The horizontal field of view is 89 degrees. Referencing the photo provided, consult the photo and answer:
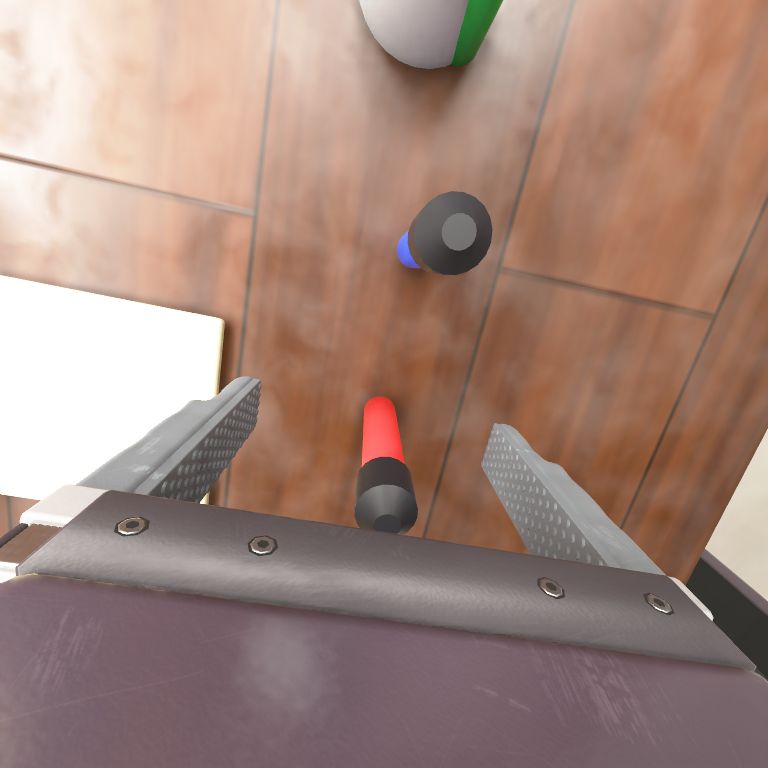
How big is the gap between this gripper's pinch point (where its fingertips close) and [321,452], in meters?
0.083

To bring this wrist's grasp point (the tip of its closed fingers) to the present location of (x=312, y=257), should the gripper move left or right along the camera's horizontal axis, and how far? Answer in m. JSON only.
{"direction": "left", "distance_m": 0.037}

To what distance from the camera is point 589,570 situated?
0.075 meters

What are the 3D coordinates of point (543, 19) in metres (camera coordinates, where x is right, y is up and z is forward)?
(0.079, 0.180, 0.191)

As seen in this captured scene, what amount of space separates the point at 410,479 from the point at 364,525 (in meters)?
0.027

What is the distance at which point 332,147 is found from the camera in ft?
0.669

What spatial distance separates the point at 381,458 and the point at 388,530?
0.032 m

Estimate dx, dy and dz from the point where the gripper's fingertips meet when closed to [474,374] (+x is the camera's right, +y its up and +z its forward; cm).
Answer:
(6.1, 2.5, 5.8)

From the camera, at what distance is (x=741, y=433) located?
0.261 metres

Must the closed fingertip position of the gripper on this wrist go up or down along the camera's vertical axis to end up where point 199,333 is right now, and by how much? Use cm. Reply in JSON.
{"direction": "up", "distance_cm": 4.8}

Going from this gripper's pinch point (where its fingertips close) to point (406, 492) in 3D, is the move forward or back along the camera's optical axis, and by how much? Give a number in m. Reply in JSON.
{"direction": "back", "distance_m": 0.042}

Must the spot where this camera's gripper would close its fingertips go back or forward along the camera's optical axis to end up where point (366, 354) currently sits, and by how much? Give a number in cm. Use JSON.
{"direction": "forward", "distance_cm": 5.2}

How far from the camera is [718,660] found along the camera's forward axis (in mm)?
60

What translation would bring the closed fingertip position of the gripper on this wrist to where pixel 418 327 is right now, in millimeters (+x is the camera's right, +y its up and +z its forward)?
(25, 53, 48)

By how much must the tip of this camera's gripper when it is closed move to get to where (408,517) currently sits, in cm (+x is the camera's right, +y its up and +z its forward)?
(1.3, -3.0, -4.3)

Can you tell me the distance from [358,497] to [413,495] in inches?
0.82

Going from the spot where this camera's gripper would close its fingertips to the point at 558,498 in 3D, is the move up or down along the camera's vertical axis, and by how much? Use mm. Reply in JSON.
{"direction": "down", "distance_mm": 18}

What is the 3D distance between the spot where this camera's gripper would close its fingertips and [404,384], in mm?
64

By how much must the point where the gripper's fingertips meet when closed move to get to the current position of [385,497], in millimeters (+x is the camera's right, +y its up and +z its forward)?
(4, -22, -45)

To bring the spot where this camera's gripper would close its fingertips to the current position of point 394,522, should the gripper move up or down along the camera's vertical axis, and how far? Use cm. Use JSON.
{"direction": "down", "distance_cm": 3.0}
